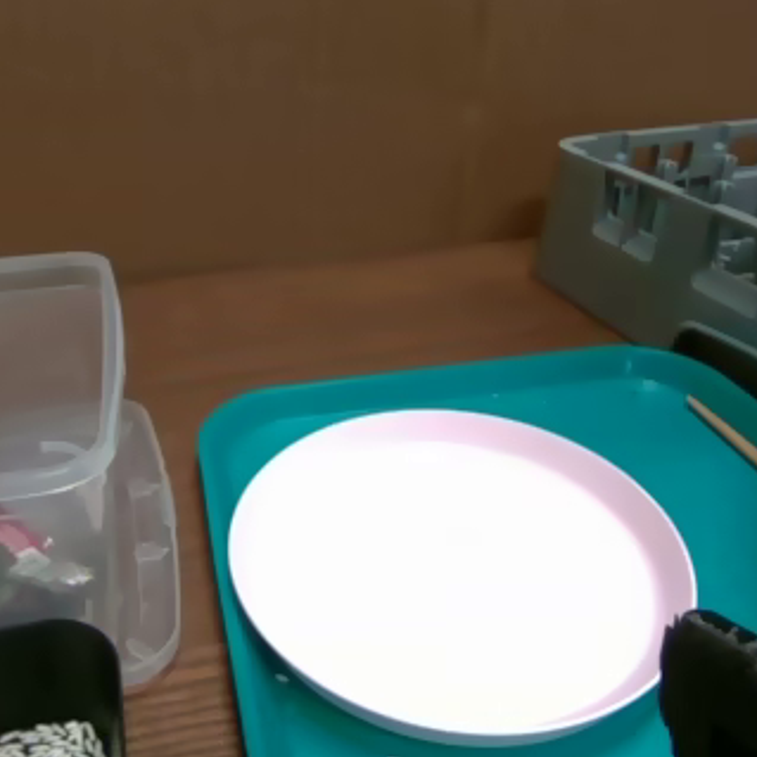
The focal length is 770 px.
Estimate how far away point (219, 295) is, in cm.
58.7
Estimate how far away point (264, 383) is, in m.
0.476
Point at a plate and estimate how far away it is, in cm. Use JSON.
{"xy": [466, 575], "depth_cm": 32.5}
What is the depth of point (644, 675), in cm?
27.1
